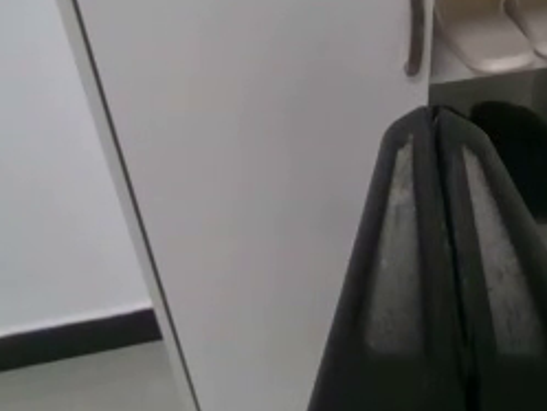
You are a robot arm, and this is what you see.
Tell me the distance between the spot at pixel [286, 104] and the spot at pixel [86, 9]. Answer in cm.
Approximately 14.8 cm.

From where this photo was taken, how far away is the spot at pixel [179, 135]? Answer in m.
0.517 m, roughly.

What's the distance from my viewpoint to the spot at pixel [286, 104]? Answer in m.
Approximately 0.517 m.

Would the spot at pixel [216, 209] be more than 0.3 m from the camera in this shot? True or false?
true

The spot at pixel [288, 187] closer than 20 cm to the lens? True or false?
false

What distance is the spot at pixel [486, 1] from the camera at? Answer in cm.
About 65.2 cm from the camera.

